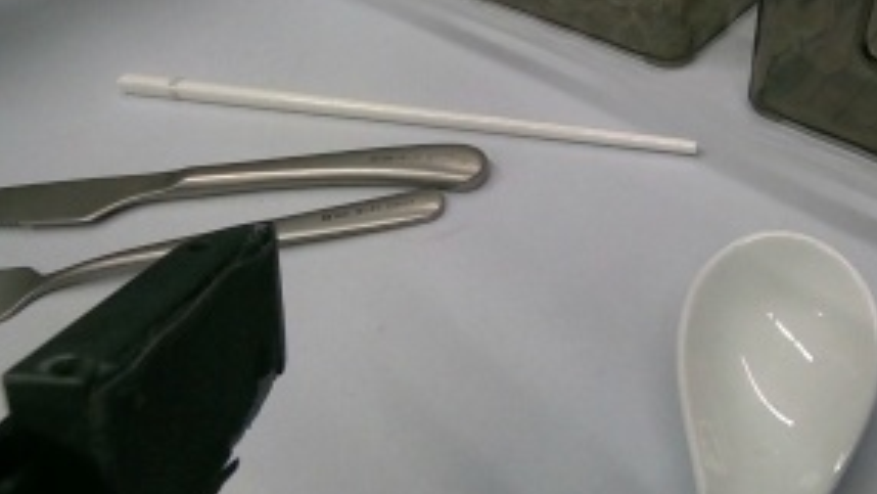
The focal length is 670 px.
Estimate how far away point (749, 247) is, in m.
0.156
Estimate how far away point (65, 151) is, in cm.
26.5
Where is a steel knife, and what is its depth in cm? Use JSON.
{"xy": [179, 185], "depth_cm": 23.0}
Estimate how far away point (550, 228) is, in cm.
19.8
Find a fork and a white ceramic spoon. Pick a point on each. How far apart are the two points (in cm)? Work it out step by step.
Fork: pixel (56, 274), depth ≈ 21.0 cm
White ceramic spoon: pixel (780, 366), depth ≈ 14.4 cm
Difference across the image ≈ 20.3 cm
Depth difference = 21.0 - 14.4 = 6.6 cm
Distance = √(difference across the image² + depth difference²) = √(20.3² + 6.6²) = 21.3 cm
